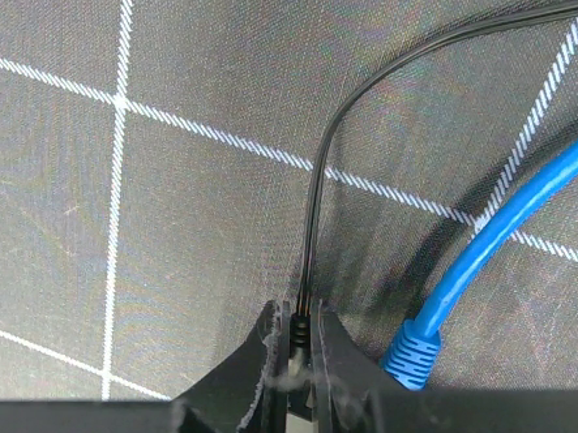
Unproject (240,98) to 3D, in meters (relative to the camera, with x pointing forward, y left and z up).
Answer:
(0.136, 0.012, 0.030)

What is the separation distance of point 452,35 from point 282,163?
0.052m

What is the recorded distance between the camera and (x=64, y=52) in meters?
0.145

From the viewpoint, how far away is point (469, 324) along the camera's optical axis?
0.470ft

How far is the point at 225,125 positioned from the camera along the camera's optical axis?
14.0 cm

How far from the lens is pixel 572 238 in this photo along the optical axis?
4.93 inches

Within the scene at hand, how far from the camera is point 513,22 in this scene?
11.1 cm

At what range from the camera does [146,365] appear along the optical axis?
0.188m

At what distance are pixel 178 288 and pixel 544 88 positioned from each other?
0.395 feet

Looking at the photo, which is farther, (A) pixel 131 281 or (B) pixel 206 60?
(A) pixel 131 281

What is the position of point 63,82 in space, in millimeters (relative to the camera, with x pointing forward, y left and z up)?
(149, 63, 37)

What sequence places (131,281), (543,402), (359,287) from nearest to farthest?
(543,402) → (359,287) → (131,281)

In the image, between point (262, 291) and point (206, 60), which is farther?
point (262, 291)

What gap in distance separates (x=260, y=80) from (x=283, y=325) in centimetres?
6.2

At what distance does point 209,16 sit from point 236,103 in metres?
0.022

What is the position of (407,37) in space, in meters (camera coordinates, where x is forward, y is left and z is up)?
(0.119, -0.027, 0.041)

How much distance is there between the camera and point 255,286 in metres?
0.159

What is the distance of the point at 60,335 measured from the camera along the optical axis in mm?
195

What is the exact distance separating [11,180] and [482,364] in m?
0.159

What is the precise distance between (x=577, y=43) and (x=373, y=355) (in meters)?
0.100

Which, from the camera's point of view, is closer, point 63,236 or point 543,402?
point 543,402

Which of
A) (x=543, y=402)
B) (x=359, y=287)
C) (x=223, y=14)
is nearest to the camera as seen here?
(x=543, y=402)

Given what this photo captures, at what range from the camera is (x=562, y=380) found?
142 millimetres
